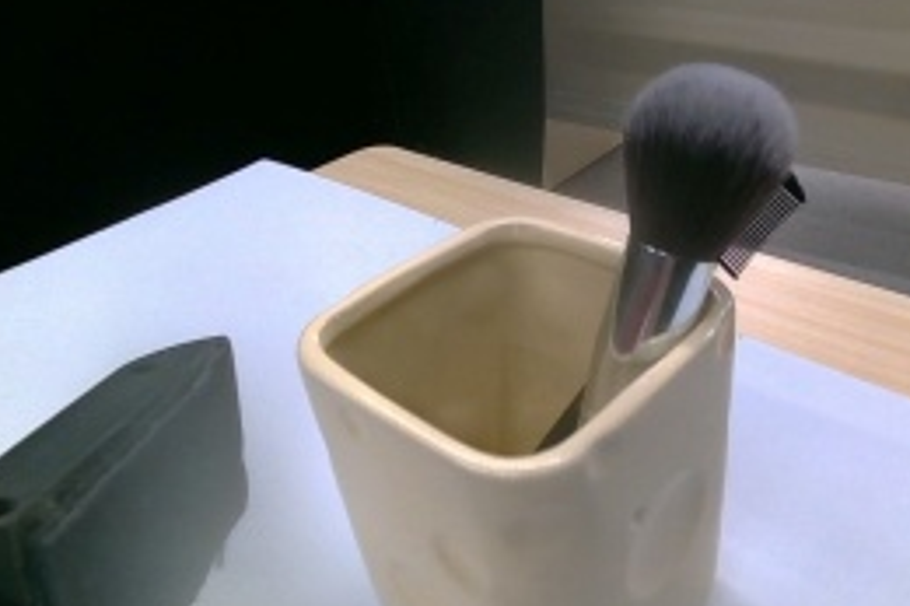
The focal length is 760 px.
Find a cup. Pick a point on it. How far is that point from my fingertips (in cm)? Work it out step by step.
Where the fingertips would meet: pixel (591, 358), depth ≈ 11.2 cm
Cup: pixel (540, 551), depth ≈ 14.8 cm
Forward = object depth - fingertip depth = 14.8 - 11.2 = 3.6 cm
Right of the fingertips ≈ -0.7 cm
Down from the fingertips ≈ 4.0 cm
Total distance = √(forward² + right² + down²) = √(3.6² + (-0.7)² + 4.0²) = 5.4 cm
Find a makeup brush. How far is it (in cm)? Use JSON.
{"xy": [715, 190], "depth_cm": 15.0}
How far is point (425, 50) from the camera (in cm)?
105.0
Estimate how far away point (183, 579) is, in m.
0.076
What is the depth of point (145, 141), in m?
0.872
